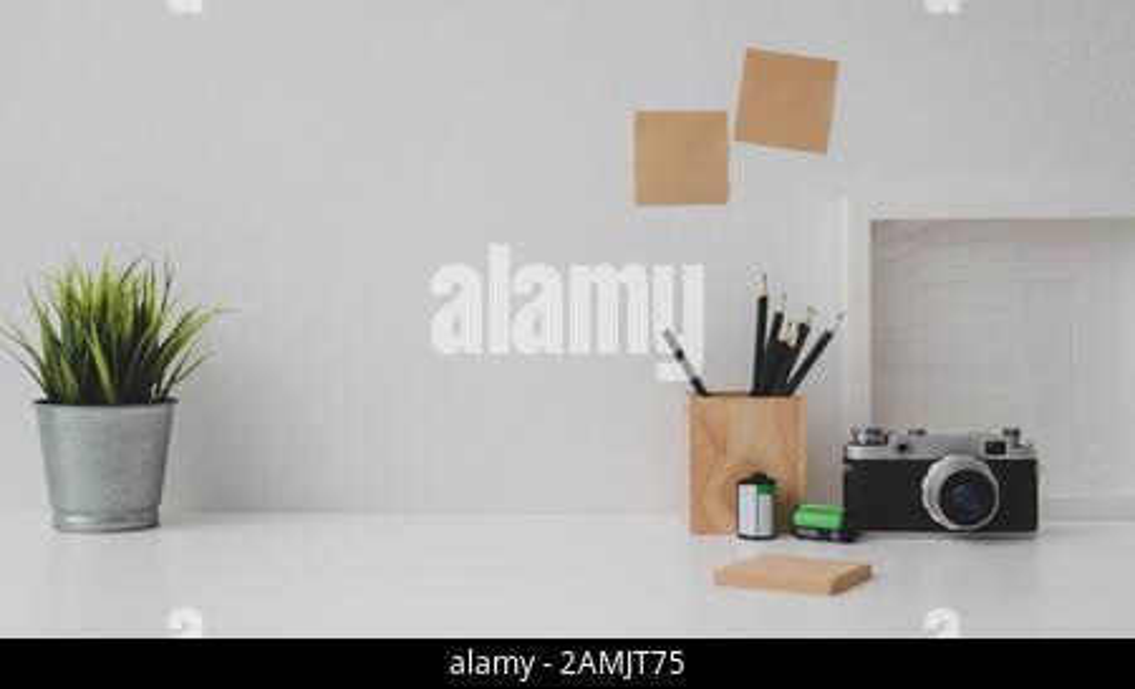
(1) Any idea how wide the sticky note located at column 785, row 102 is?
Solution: I'd estimate 8 cm.
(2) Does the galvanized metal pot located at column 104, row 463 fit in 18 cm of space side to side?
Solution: Yep.
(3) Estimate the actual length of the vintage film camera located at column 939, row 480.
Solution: 14 cm or so.
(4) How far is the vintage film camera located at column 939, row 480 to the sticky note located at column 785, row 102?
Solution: Somewhere around 33 cm.
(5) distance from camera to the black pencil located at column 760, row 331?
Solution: About 153 cm.
